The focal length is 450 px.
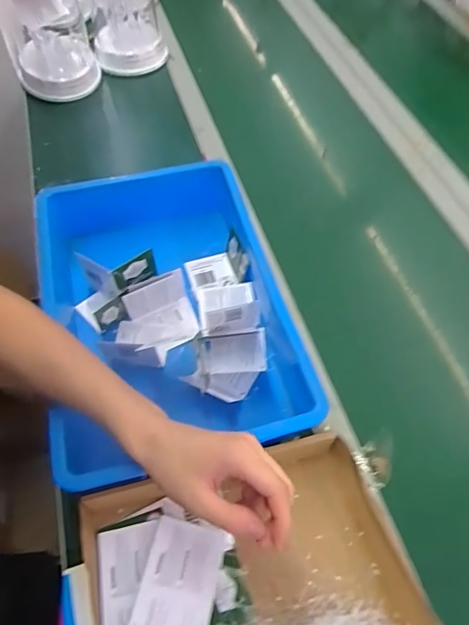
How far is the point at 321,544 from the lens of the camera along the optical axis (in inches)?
18.20

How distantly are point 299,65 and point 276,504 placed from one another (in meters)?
1.769

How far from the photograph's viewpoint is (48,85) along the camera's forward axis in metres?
0.857

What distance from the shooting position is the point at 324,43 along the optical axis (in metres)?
1.146

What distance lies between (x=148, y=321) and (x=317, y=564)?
1.156 ft

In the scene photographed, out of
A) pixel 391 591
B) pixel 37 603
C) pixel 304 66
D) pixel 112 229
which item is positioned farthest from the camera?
pixel 304 66

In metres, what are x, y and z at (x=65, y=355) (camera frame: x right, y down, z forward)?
(-0.159, 0.040, 0.427)

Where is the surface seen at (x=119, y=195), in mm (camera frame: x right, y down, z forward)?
(-167, -170, 657)

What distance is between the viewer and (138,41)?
0.923 metres

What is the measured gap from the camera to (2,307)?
1.439 ft

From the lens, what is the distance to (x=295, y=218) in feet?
6.681

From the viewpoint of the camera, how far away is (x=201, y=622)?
418 millimetres

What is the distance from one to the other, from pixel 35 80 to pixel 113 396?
2.366 ft

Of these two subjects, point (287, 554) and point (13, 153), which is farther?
point (13, 153)

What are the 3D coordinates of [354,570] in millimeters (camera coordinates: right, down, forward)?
(119, 256, 449)

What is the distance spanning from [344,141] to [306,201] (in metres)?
0.278

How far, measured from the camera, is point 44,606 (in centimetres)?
57.8

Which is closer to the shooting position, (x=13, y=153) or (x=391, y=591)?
(x=391, y=591)

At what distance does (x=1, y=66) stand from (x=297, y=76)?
3.907 ft

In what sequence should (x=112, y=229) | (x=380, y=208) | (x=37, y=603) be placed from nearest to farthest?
(x=37, y=603)
(x=112, y=229)
(x=380, y=208)

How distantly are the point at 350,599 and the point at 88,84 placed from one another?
0.944 meters

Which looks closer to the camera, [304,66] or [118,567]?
[118,567]

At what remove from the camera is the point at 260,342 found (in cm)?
58.4
